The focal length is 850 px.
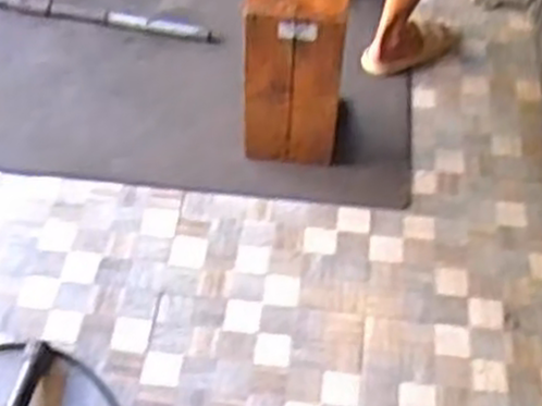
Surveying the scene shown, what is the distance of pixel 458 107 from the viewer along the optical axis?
199.3cm

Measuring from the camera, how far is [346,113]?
193.6 centimetres

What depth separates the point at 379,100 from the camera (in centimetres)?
197.1

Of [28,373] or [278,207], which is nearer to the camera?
[28,373]

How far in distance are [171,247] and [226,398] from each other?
342mm

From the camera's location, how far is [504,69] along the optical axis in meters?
2.005

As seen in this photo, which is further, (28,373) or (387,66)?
(387,66)

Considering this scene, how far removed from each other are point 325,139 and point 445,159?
11.46 inches

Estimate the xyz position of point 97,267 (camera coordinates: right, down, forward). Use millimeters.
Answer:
(-337, 125, 1648)

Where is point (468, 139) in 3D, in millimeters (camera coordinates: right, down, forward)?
(445, -142, 1913)

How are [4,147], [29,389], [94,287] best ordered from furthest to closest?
[4,147] → [94,287] → [29,389]

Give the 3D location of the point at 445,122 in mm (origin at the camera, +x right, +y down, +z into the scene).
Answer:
(402, -185, 1954)

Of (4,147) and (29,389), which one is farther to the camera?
(4,147)

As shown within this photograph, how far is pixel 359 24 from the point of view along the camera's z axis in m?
2.131

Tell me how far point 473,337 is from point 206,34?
0.977 m

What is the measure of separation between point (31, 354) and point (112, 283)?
0.698ft

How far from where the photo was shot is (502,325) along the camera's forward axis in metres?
1.584

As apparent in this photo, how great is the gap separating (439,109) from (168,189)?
0.667 m

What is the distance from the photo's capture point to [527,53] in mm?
2071

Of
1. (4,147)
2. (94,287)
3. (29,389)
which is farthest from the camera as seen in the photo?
(4,147)

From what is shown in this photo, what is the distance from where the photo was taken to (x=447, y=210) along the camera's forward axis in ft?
5.785

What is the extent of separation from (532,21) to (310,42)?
2.763 ft

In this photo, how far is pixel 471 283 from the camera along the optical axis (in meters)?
1.651
